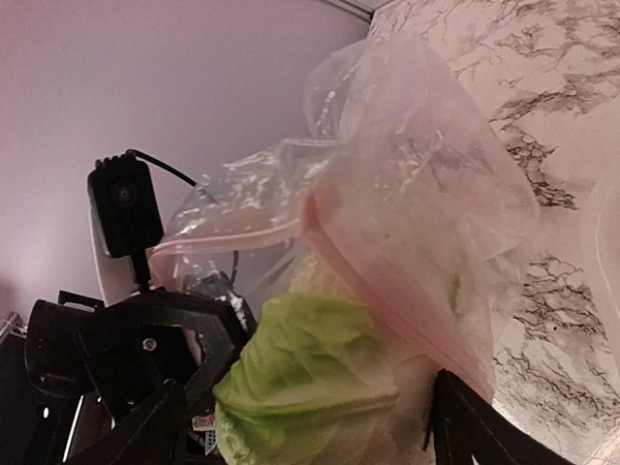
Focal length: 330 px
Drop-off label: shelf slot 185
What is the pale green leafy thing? It looks like a piece of lettuce or cabbage.
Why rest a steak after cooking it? Resting helps the meat keep more of its juices when it is cut.
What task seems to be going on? A leafy vegetable seems to be being put into or taken out of a bag.
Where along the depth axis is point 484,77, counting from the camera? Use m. 0.311 meters or so.
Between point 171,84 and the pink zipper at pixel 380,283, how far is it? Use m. Roughly 0.717 meters.
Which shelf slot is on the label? Shelf slot 185
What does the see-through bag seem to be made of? It seems to be made of thin, clear plastic.
